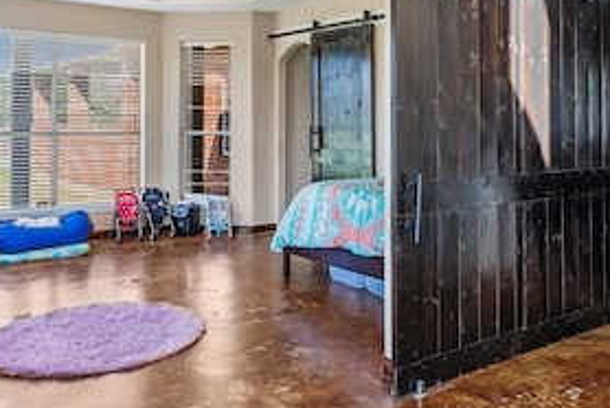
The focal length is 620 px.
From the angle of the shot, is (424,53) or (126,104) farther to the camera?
(126,104)

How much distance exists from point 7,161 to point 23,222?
2.83 feet

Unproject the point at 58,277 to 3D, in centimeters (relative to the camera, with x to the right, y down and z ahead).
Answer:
(-213, 59, 584)

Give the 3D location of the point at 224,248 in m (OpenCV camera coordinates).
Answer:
(-0.82, 0.43, 6.86)

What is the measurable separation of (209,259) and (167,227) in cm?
149

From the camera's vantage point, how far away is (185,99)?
769 centimetres

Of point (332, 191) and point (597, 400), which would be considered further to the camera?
point (332, 191)

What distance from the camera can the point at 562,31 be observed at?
3588 millimetres

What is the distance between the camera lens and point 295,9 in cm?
714

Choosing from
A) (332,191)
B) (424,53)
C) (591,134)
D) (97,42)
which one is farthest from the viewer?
(97,42)

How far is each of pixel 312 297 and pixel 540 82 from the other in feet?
8.07

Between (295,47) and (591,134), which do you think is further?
(295,47)

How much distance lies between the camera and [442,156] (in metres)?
3.17

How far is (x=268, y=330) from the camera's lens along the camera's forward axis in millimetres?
4289

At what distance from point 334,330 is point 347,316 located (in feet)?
0.92

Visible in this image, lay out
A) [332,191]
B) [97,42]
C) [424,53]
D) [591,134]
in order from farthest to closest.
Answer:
1. [97,42]
2. [332,191]
3. [591,134]
4. [424,53]

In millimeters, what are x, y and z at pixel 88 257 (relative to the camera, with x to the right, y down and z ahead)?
(-2138, 484, 6638)

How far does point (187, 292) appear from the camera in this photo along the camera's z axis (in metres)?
5.21

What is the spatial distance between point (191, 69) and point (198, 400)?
17.0 ft

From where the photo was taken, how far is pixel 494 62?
3305 mm

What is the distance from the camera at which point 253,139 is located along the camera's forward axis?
7.49 metres

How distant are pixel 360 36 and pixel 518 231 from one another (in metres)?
3.44

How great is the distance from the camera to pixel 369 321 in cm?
440
